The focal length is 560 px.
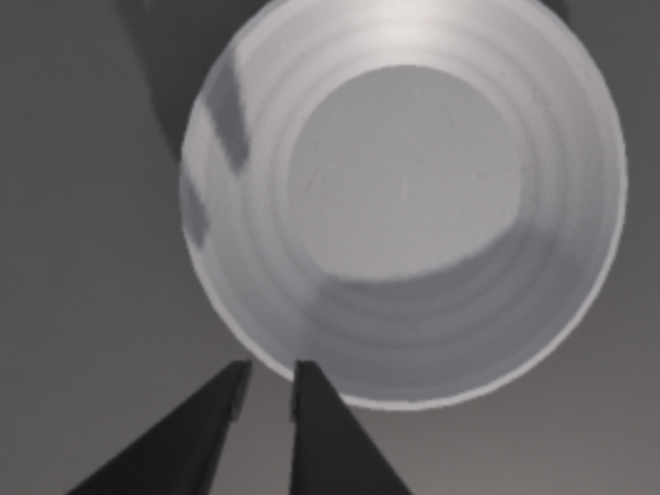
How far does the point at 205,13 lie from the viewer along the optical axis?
7.06 inches

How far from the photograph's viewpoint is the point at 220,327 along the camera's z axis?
0.199 m

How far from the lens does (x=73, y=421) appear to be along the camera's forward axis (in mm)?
203

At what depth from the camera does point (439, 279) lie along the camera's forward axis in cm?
19.5

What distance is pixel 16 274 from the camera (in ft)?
0.631

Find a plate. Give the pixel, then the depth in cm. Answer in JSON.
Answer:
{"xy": [404, 182], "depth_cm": 18.9}

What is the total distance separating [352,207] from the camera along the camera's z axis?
7.45 inches

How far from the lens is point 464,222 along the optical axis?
0.192 m

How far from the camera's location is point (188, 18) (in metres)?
0.179
